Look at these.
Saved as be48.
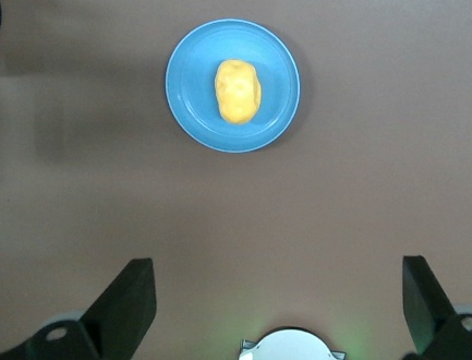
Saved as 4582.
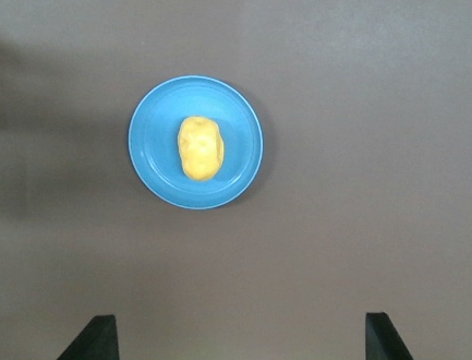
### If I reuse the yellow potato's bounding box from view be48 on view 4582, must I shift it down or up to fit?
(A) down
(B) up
(A)

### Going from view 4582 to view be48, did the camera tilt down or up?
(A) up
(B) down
(B)

